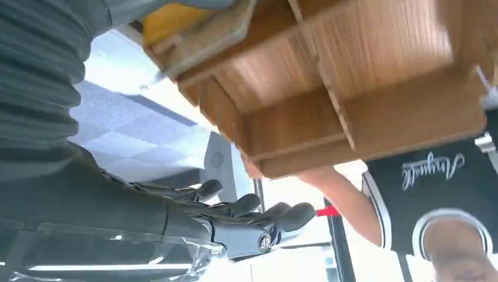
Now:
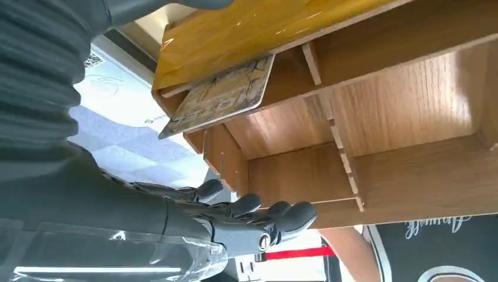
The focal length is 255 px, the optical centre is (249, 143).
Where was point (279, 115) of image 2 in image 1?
[267, 64]
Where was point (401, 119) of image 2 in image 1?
[385, 56]
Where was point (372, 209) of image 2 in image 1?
[363, 146]
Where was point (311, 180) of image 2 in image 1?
[304, 125]
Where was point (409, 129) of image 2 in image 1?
[393, 66]
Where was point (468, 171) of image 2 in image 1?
[450, 98]
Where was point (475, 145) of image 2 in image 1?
[456, 74]
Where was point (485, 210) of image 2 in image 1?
[464, 131]
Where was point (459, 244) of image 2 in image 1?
[453, 188]
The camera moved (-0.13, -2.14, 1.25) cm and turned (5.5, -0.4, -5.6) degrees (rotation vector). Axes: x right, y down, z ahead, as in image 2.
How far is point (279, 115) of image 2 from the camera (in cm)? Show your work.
Same point in image 1: (267, 64)
Lens distortion: small
Corrected for the turn = (267, 64) rotated by (-5.5, 0.4, 5.6) degrees = (275, 92)
Disparity in y = 92 − 115 = -23 px
Pixels from centre = 92 − 143 = -51 px
Depth = (focal length × move down − pixels from centre × move ahead) / disparity = (255 × (-2.14) − (-51) × 1.25) / (-23) = (-545.7 − (-63.75)) / (-23) = -481.95 / (-23) = 21.0 cm
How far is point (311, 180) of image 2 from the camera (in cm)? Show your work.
Same point in image 1: (304, 125)
Lens distortion: small
Corrected for the turn = (304, 125) rotated by (-5.5, 0.4, 5.6) degrees = (306, 155)
Disparity in y = 155 − 180 = -25 px
Pixels from centre = 155 − 143 = 12 px
Depth = (focal length × move down − pixels from centre × move ahead) / disparity = (255 × (-2.14) − 12 × 1.25) / (-25) = (-545.7 − 15) / (-25) = -560.7 / (-25) = 22.4 cm
